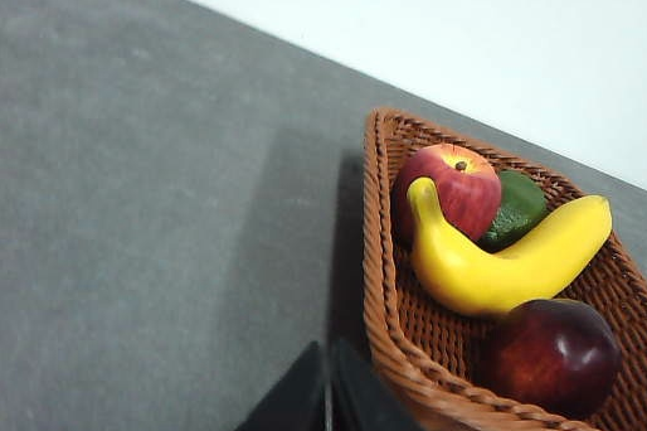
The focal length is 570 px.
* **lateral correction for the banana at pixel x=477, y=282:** 3.2 inches to the right
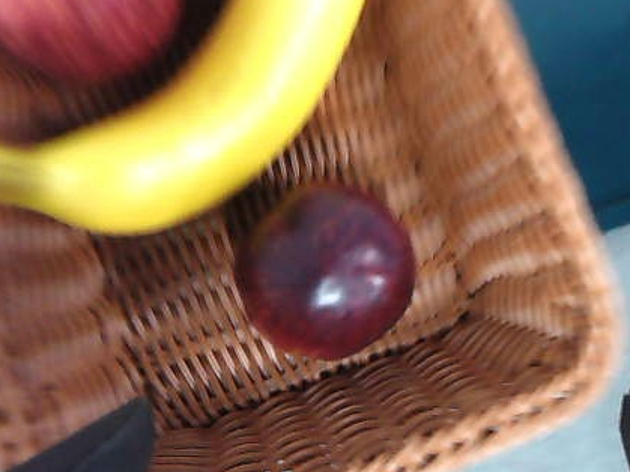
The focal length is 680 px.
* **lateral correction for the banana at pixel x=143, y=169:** 3.1 inches to the left
